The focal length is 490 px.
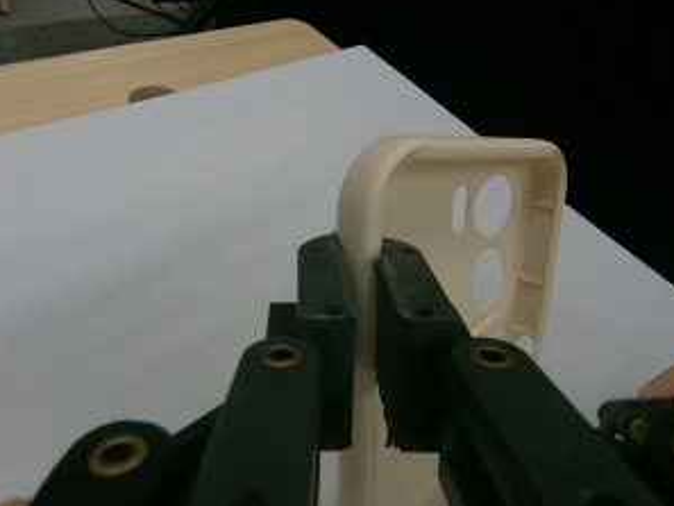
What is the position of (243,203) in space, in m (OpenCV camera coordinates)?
(-0.064, -0.034, 0.335)

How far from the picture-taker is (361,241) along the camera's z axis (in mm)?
103

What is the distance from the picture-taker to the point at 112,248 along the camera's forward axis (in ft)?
0.92

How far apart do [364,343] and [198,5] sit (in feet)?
4.74

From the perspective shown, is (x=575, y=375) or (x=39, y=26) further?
(x=39, y=26)

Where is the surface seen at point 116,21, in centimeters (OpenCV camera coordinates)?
(-70.9, -74.6, 153.6)

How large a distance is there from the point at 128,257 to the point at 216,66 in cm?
25.4

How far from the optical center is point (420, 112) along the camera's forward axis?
0.49 m

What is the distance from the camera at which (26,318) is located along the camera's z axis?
0.779 ft

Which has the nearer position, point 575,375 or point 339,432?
point 339,432

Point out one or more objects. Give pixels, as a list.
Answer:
- case (529, 255)

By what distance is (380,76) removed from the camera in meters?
0.51

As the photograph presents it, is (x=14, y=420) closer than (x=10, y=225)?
Yes

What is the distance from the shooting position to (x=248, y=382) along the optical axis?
66 millimetres

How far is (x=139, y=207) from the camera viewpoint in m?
0.30

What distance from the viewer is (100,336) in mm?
244

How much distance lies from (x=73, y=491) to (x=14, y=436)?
19.9 centimetres
